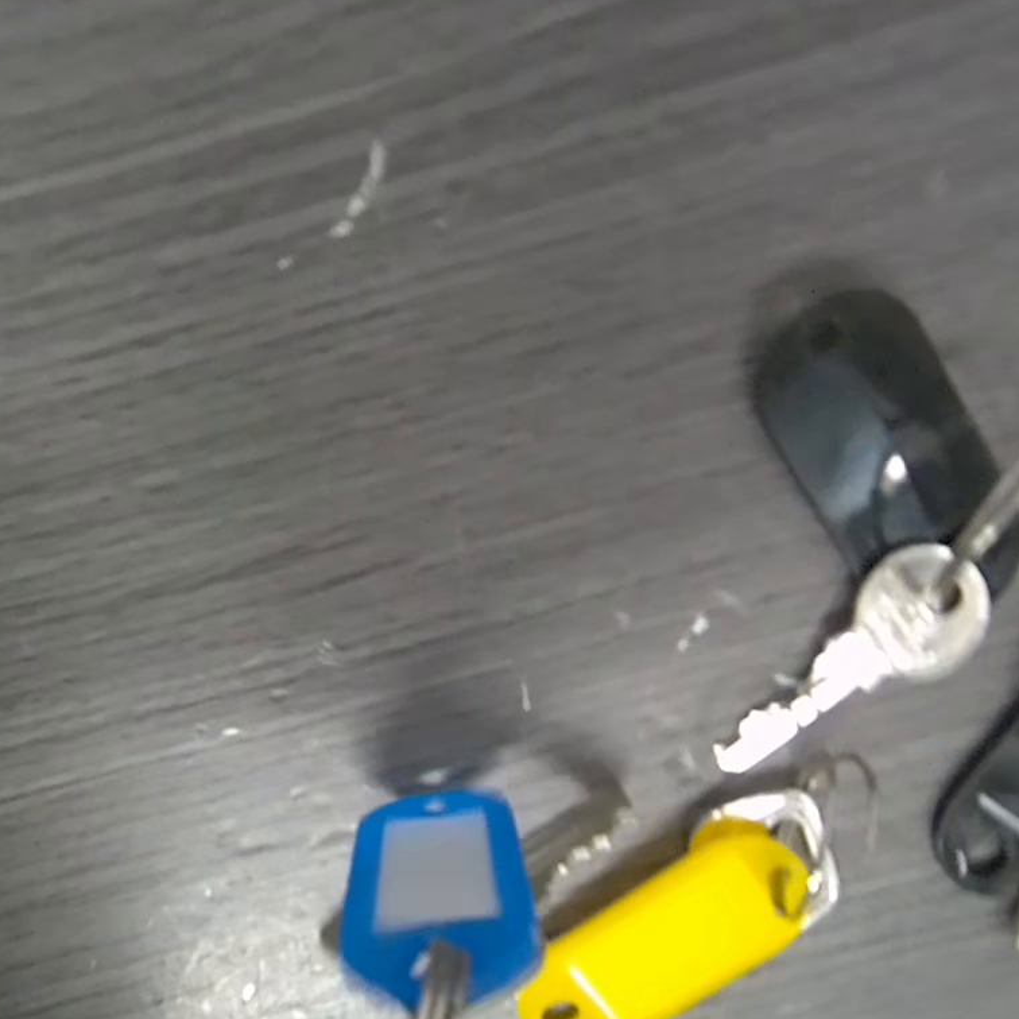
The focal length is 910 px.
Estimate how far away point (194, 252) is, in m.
0.117
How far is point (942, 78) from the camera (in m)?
0.113
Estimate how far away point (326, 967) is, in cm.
14.1
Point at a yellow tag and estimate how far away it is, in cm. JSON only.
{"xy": [709, 918], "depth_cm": 13.1}
